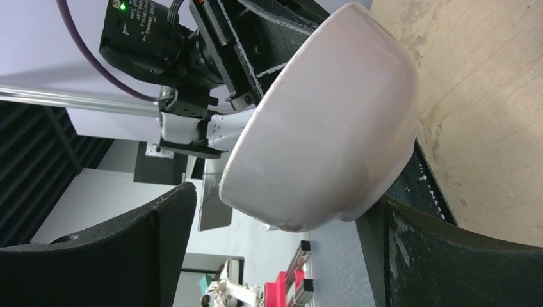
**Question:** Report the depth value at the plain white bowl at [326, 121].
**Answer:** 0.087 meters

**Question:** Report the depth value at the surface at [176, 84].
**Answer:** 0.286 meters

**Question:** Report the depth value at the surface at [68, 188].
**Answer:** 3.032 meters

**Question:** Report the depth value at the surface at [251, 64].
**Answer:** 0.189 meters

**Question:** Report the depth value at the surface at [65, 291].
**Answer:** 0.057 meters

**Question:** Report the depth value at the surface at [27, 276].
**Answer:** 0.049 meters

